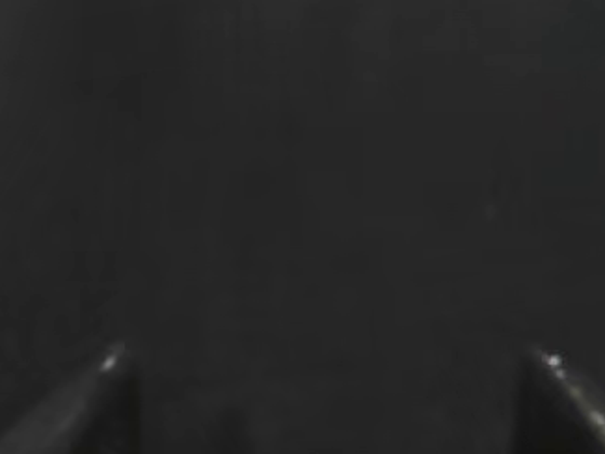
Say which is nearer to the lens: the point at (282, 410) or the point at (235, 136). Return JSON.
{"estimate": "point at (282, 410)"}
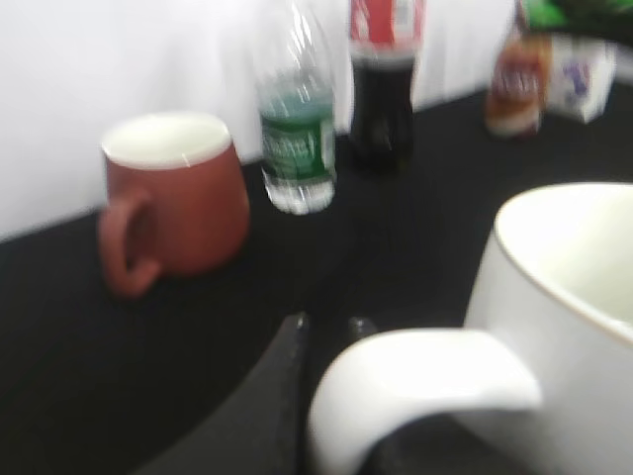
Say which is nearer to the lens: the point at (407, 110) or the point at (282, 73). Return JSON.
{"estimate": "point at (282, 73)"}
